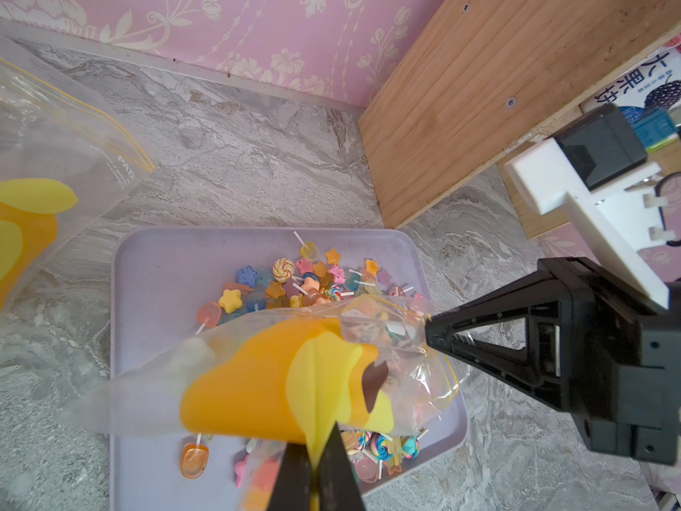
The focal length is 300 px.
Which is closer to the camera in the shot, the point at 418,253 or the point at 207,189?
the point at 207,189

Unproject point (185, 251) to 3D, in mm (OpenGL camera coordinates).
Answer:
(-159, 4, -296)

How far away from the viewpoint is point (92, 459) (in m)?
0.21

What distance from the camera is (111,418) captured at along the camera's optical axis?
0.709 feet

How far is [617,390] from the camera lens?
0.462 feet

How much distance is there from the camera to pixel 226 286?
294mm

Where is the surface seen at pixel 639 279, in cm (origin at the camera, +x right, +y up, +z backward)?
(13.6, -1.0, -15.0)

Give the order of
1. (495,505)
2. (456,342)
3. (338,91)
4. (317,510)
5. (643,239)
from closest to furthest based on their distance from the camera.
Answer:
(317,510) < (643,239) < (456,342) < (495,505) < (338,91)

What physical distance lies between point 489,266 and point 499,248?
61mm

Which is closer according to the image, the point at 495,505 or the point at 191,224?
the point at 191,224

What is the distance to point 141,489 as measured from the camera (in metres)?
0.22

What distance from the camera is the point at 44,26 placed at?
31.5cm

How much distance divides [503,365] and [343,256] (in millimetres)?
236

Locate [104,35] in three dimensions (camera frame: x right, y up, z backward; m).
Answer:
(-0.289, 0.252, -0.343)

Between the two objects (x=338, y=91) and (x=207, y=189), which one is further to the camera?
(x=338, y=91)

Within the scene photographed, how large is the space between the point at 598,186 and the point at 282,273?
0.852 ft

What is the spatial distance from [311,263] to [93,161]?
22.8 centimetres

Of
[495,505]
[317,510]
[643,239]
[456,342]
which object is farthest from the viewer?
[495,505]

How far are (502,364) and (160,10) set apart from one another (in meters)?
0.48

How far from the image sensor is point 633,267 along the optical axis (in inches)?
5.93

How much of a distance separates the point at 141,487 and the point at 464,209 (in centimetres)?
59.1

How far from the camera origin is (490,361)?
0.20 metres

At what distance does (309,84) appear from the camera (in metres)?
0.49
